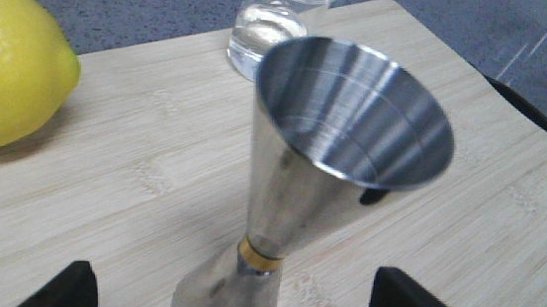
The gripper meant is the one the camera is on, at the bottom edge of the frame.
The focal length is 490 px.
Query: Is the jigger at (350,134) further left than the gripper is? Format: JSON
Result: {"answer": false}
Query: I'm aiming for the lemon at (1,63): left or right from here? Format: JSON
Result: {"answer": "left"}
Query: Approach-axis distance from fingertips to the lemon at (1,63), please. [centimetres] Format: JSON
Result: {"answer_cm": 7}
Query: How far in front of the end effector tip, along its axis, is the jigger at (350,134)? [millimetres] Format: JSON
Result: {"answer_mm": 32}
